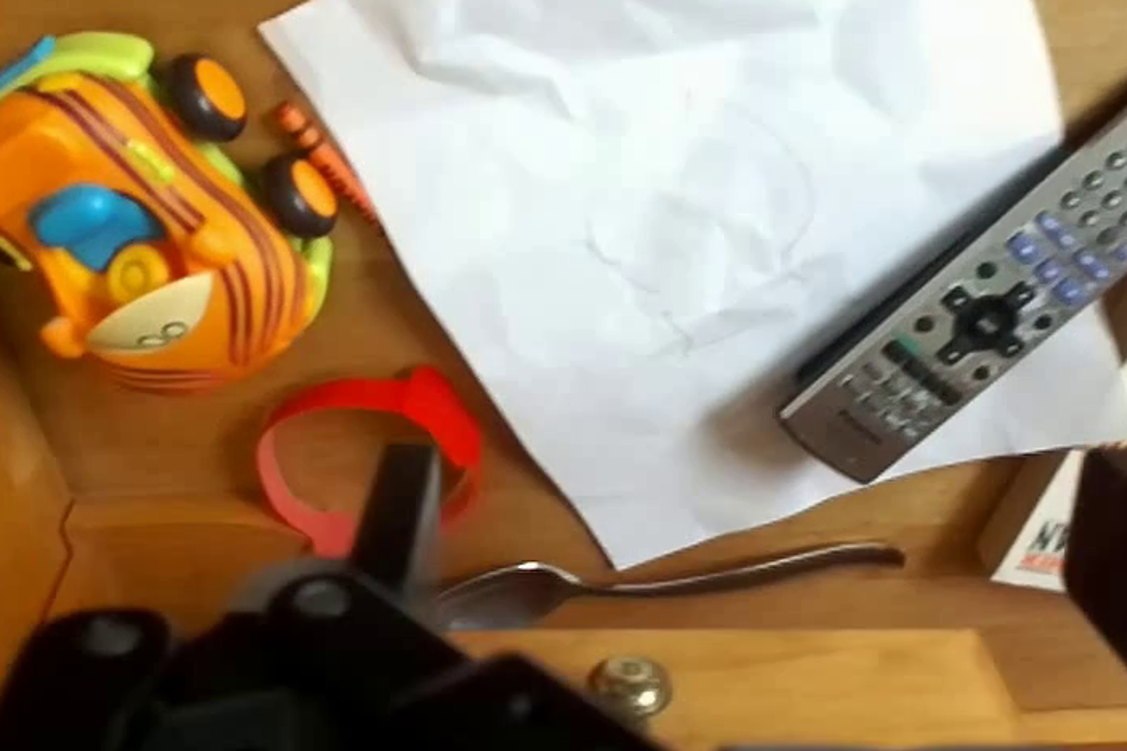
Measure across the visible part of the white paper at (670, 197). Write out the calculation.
Real size ~ 21.4 cm
Endpoints: (438, 317), (1032, 11)
Size in pixels = sqrt((1032 - 438)**2 + (317 - 11)**2) = 668 px
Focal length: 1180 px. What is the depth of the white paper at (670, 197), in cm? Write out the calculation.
Depth = focal length * real size / size in pixels = 1180 * 21.4 / 668 = 37.8 cm
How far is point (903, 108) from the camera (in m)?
0.375
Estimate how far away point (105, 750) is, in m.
0.093
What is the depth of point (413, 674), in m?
0.100
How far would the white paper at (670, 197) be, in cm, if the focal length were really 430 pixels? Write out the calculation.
Depth = focal length * real size / size in pixels = 430 * 21.4 / 668 = 13.8 cm
